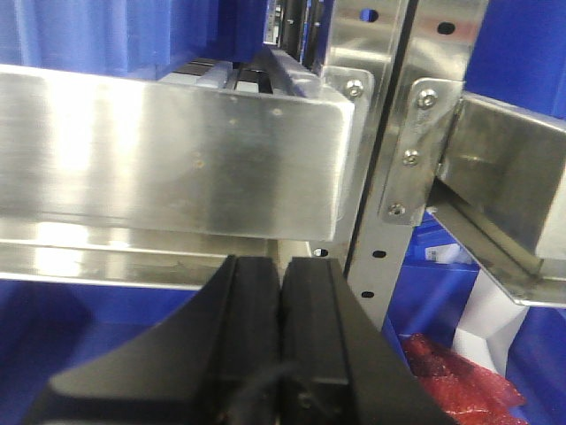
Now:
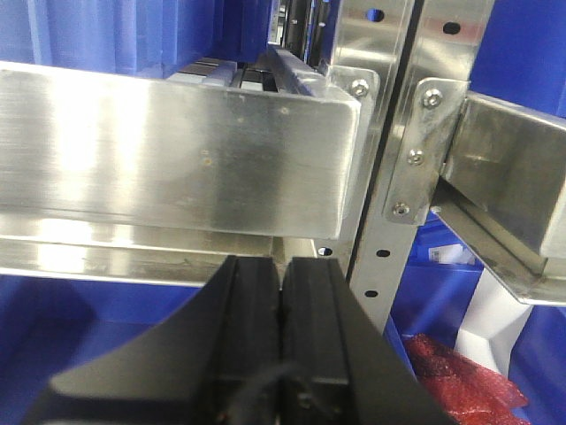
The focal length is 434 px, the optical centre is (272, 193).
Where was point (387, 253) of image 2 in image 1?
[383, 254]
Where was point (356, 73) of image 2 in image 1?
[351, 74]
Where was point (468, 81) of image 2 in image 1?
[463, 82]
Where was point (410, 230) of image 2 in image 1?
[406, 231]
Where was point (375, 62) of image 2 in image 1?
[370, 62]
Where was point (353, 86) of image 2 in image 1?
[347, 86]
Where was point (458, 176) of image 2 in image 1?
[453, 177]
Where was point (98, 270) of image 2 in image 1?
[93, 274]
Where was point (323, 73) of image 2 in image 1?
[317, 74]
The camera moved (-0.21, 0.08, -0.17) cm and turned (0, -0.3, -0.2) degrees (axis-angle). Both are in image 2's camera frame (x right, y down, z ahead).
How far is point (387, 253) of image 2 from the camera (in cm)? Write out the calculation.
Same point in image 1: (383, 254)
Lens distortion: small
With the camera's turn undone = (383, 254) rotated by (0, 0.3, 0.2) degrees = (385, 254)
Shift in x = 385 - 387 = -2 px, too small to triangulate
Estimated depth: about 38.4 cm
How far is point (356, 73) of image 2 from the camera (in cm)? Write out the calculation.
Same point in image 1: (351, 74)
Lens distortion: small
With the camera's turn undone = (351, 74) rotated by (0, 0.3, 0.2) degrees = (354, 74)
Shift in x = 354 - 356 = -2 px, too small to triangulate
Estimated depth: about 31.5 cm
